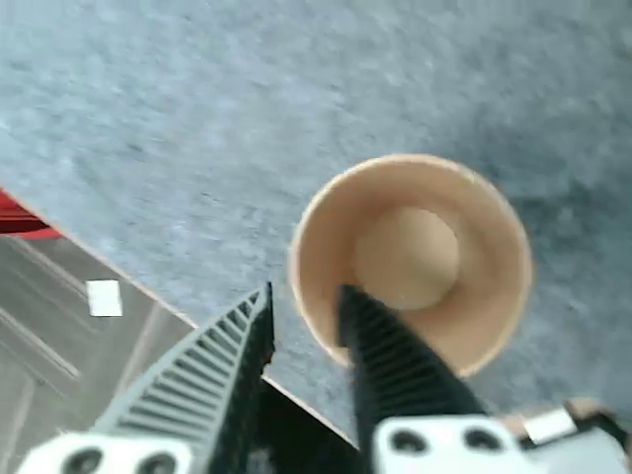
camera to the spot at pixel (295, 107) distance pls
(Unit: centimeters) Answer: roughly 23.2 cm
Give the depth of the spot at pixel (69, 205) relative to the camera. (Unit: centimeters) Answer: roughly 28.4 cm
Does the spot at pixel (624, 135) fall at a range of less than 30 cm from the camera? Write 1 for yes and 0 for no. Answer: 1
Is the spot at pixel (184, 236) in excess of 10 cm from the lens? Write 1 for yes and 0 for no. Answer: 1
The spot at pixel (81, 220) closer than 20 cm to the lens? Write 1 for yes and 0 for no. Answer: 0
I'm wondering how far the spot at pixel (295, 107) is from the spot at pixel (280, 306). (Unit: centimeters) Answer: roughly 10.8 cm
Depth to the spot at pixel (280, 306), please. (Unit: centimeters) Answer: roughly 24.9 cm
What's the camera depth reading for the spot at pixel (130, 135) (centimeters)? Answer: roughly 26.4 cm
